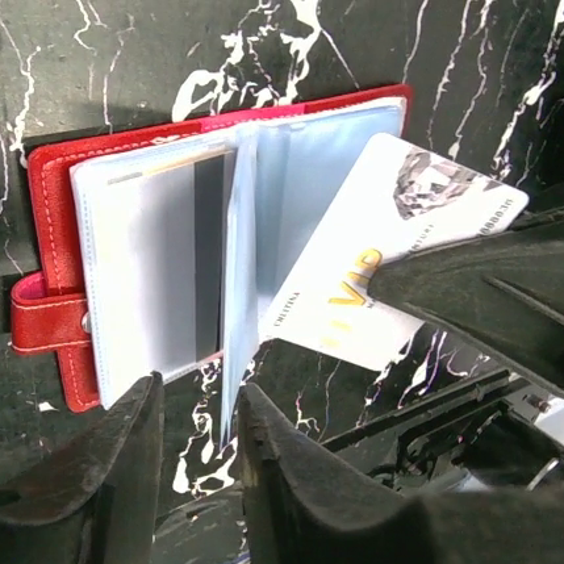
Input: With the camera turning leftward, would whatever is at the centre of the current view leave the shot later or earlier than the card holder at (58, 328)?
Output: earlier
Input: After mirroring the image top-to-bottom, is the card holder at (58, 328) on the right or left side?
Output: left
